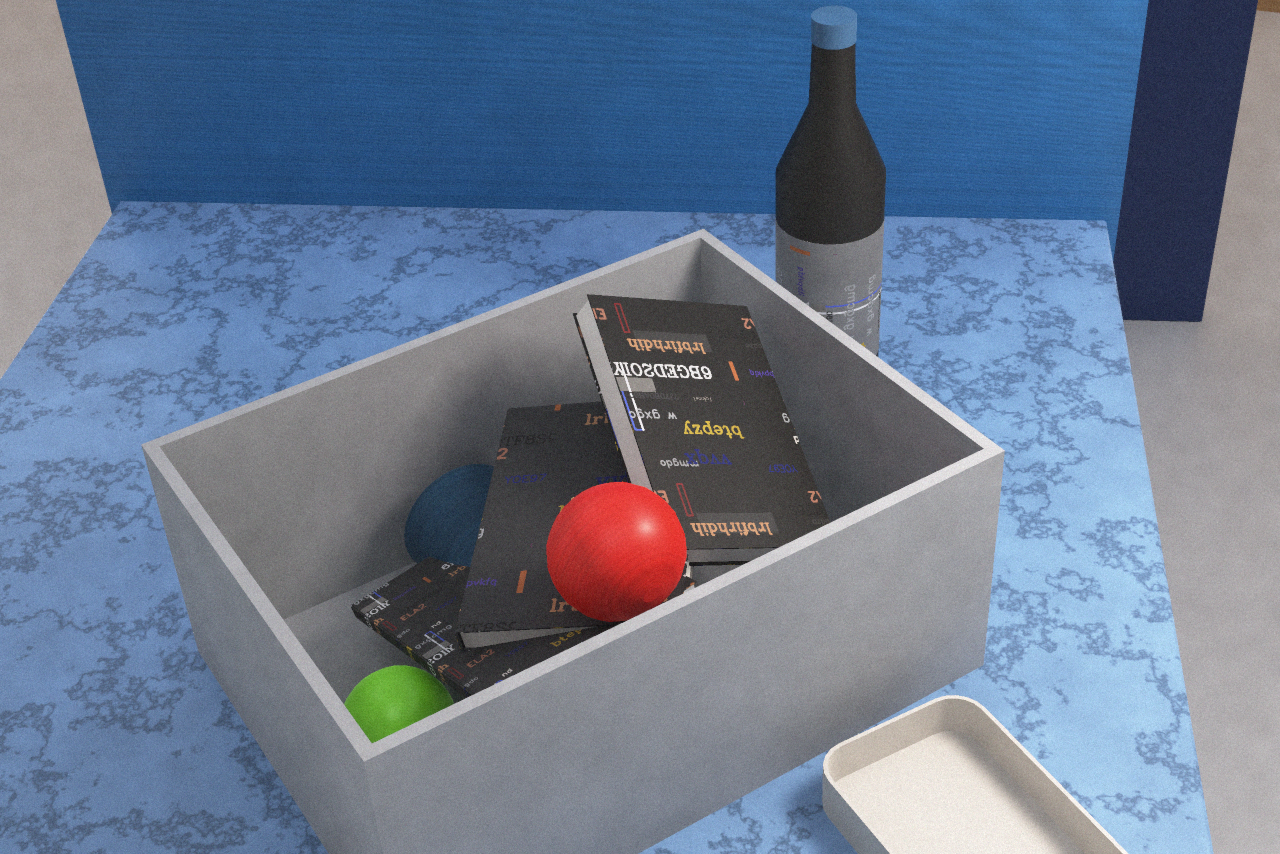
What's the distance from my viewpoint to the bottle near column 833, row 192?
~119.9 cm
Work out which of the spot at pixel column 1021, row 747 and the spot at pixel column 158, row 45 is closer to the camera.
the spot at pixel column 1021, row 747
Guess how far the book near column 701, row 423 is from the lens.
~106.8 cm
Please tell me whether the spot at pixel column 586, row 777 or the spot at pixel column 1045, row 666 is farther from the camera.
the spot at pixel column 1045, row 666
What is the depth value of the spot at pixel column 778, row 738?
~102.3 cm
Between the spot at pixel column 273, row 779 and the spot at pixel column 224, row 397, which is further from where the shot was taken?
the spot at pixel column 224, row 397
